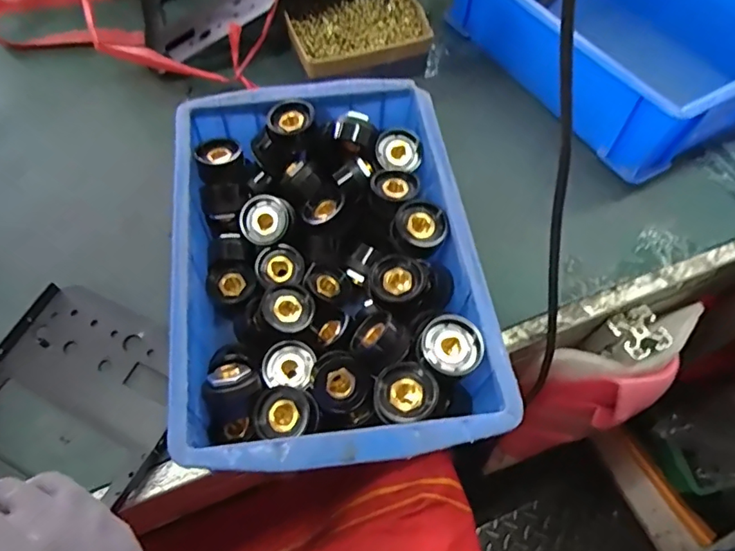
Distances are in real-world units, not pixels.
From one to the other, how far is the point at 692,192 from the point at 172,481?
50.9 centimetres

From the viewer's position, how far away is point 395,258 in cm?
36.6

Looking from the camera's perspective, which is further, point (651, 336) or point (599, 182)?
point (599, 182)

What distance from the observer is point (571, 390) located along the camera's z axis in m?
0.491

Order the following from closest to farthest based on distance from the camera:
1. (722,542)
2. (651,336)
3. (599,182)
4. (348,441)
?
(348,441) < (651,336) < (599,182) < (722,542)

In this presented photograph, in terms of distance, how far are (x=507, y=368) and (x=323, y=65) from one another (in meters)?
0.340

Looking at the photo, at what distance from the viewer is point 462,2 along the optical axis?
0.568 metres

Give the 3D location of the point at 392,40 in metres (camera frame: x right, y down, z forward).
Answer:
(0.023, -0.240, 0.541)

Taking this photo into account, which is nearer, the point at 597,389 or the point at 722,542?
the point at 597,389

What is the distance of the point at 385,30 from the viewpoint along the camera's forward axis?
1.794ft

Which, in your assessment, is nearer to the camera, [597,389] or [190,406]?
[190,406]

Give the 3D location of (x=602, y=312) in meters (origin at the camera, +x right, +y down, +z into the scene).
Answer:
(0.191, 0.031, 0.447)

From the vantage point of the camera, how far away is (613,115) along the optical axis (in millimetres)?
469

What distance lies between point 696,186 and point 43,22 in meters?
0.724

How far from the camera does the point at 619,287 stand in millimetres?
454

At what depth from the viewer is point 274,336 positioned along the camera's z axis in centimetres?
37.2

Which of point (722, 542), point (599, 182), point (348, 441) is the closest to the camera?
point (348, 441)

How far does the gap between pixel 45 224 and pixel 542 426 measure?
0.540 m

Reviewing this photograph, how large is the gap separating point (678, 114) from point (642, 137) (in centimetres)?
3.8

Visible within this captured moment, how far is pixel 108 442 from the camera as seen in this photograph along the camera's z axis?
0.359 metres

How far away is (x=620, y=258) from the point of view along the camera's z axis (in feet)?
1.534

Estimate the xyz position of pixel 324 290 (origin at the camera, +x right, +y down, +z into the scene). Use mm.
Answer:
(-35, 12, 397)

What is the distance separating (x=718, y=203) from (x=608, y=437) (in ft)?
2.190
